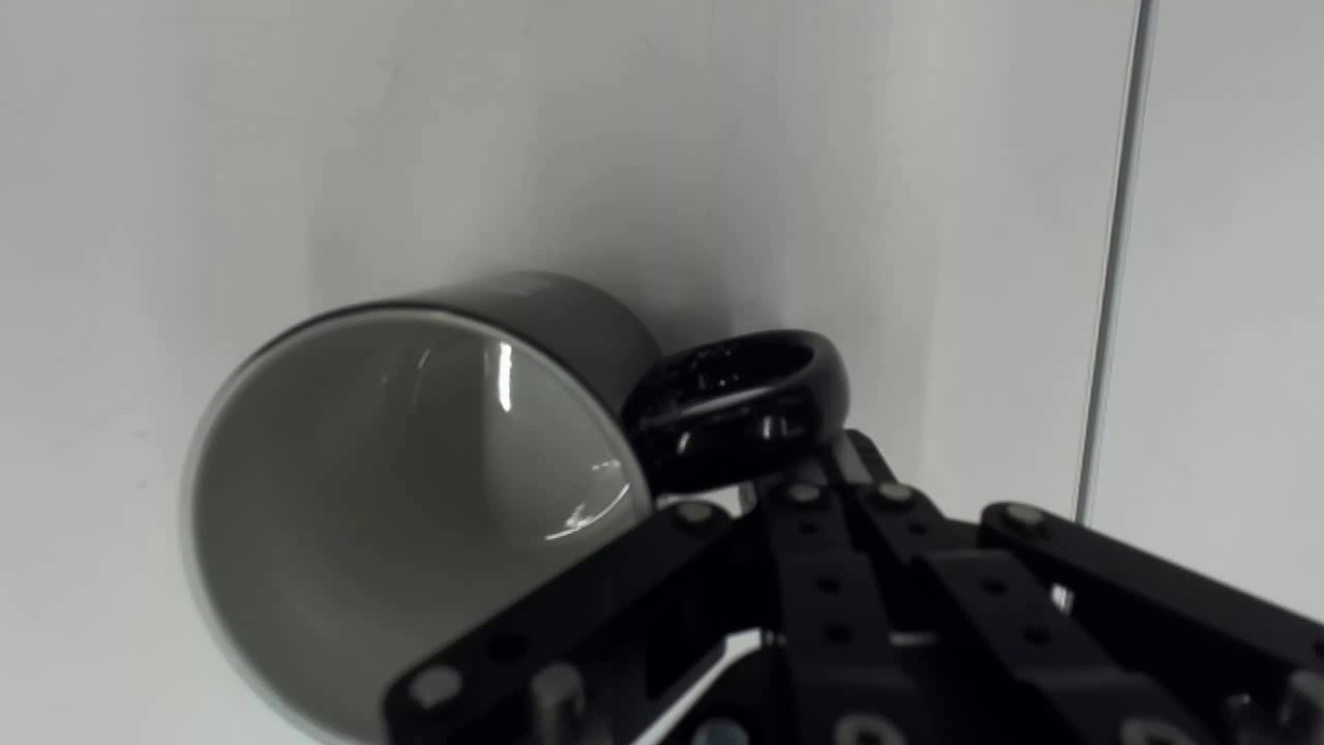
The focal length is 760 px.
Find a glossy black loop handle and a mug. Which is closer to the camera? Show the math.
Glossy black loop handle: pixel (738, 401), depth ≈ 14.8 cm
Mug: pixel (416, 472), depth ≈ 21.4 cm
Comparison: 14.8 < 21.4
Answer: glossy black loop handle
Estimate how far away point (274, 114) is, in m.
0.211
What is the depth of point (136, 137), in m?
0.215
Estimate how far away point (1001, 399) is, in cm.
21.2
